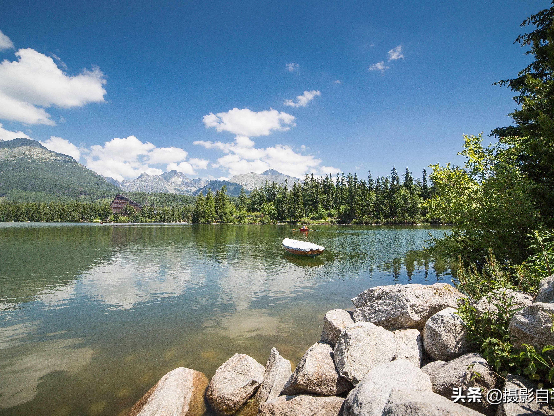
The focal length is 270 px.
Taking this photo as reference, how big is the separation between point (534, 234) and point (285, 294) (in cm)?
1182

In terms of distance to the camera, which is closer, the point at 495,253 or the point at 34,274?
the point at 495,253

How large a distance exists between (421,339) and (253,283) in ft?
43.2

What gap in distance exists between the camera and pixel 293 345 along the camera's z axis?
369 inches

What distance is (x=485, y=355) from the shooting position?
4.52 meters

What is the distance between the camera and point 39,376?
26.0ft

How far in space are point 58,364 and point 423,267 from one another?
2447 cm

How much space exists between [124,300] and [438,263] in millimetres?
26185

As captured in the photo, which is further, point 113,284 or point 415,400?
point 113,284

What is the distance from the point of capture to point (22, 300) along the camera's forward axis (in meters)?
14.8

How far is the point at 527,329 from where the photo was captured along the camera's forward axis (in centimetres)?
406

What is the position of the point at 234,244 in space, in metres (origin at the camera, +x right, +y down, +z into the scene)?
(-6.82, 5.81, 42.94)

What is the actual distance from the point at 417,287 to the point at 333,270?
1489 cm

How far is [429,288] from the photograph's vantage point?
7781 mm

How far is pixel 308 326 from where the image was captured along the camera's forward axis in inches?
430

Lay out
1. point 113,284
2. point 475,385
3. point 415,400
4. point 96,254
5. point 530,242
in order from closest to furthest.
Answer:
point 415,400 → point 475,385 → point 530,242 → point 113,284 → point 96,254

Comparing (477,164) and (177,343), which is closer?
(177,343)

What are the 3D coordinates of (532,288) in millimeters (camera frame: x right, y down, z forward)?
(5341, 1669, 5465)

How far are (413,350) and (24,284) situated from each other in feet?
76.2

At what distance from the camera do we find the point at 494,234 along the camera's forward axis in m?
10.8

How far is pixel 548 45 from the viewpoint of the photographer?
7657mm

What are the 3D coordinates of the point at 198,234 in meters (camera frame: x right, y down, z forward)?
(-18.87, 6.37, 64.75)

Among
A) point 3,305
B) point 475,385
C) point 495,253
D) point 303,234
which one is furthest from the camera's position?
point 303,234
